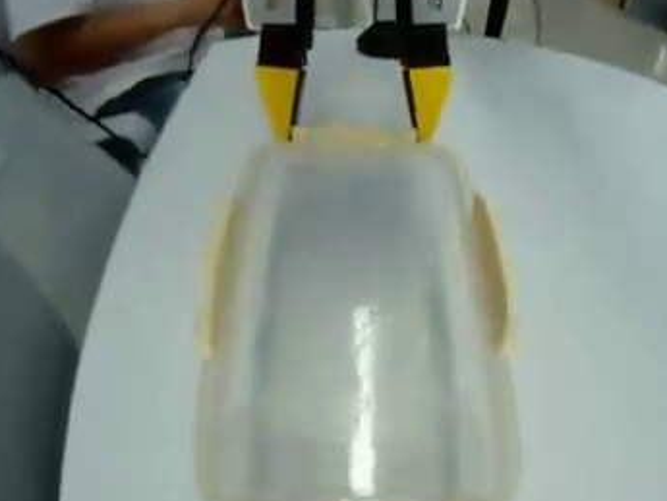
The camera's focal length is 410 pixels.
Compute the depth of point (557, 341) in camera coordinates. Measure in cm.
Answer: 23.0 cm
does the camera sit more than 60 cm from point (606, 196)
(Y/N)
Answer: N
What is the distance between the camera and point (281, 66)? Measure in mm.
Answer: 187 mm
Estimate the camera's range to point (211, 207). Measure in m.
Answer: 0.310 m
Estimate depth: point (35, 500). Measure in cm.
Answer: 19.5 cm
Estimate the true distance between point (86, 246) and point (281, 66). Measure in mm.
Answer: 237 mm
